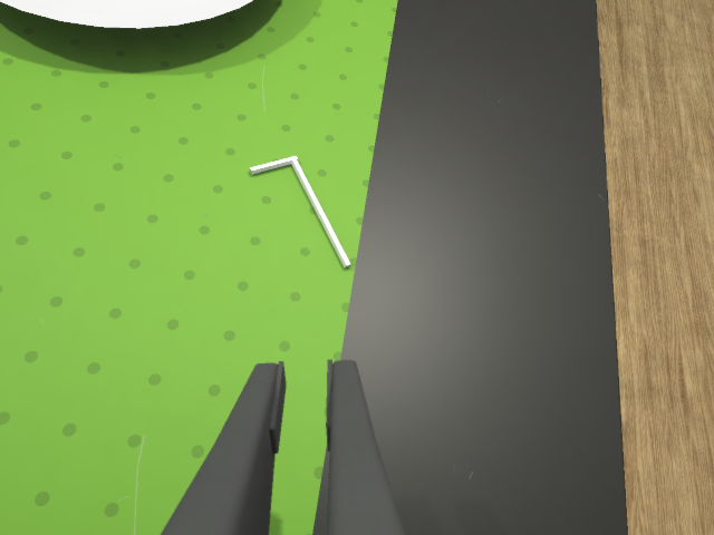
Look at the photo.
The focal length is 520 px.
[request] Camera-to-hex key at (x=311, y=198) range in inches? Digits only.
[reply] 8.1
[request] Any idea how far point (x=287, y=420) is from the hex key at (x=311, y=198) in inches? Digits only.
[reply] 3.4
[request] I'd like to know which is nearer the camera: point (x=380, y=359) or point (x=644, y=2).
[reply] point (x=380, y=359)
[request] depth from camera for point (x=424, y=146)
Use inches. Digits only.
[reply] 9.2
